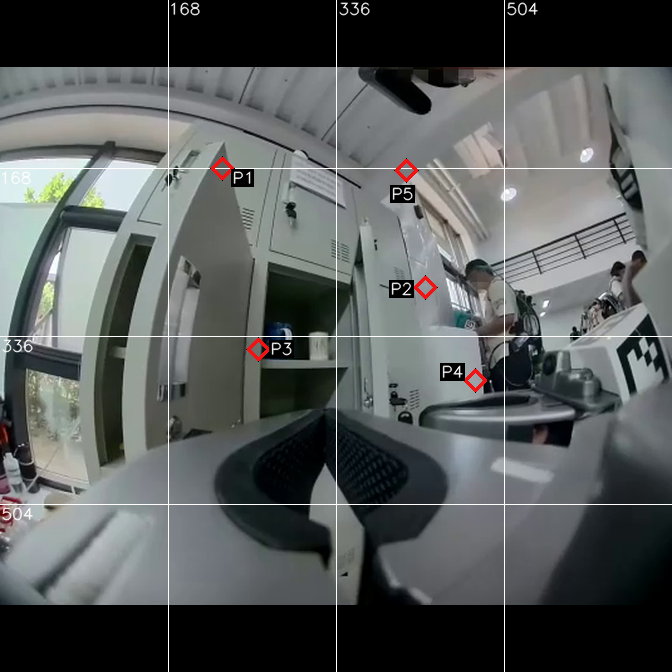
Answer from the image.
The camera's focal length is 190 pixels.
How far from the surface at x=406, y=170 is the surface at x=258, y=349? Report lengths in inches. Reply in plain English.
I get 73.8 inches.
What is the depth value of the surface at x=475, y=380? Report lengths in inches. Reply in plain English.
Close to 32.0 inches.
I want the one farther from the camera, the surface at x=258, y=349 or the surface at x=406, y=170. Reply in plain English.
I'd go with the surface at x=406, y=170.
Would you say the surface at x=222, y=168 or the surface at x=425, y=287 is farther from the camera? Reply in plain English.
That's the surface at x=425, y=287.
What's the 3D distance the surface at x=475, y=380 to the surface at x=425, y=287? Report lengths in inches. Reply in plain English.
Around 20.5 inches, point to point.
